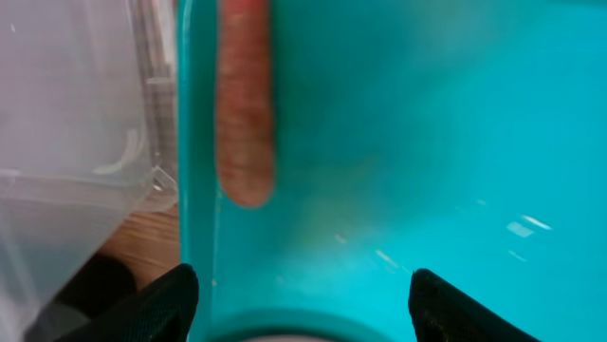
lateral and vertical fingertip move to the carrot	2.8 cm left; 3.2 cm up
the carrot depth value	14.4 cm
